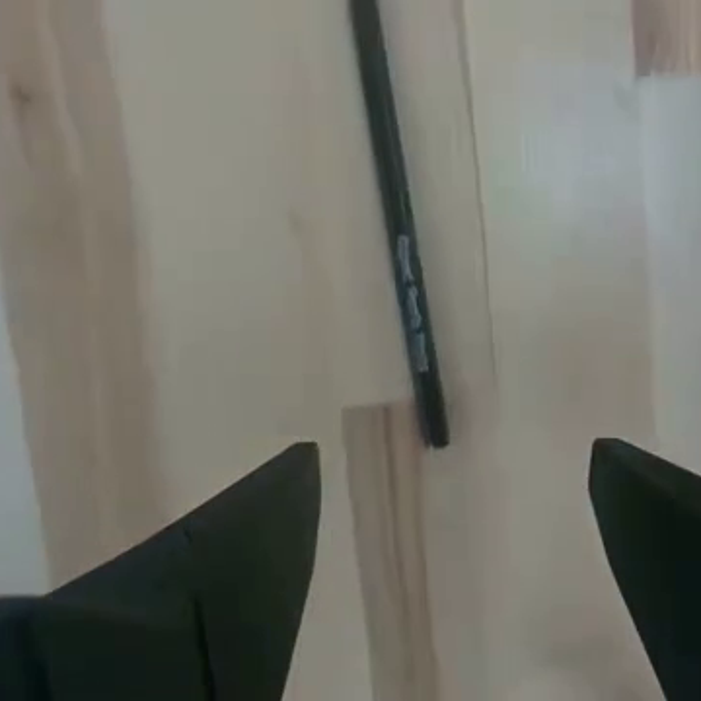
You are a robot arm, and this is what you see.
Prompt: Give me the in-plane correction for aiming the gripper at the dark pencil.
Response: left 18 mm / up 76 mm

Prompt: Tell me whether the jaws would still fall short of the dark pencil once pushed 40 mm along their axis. Answer yes or no.
Response: yes

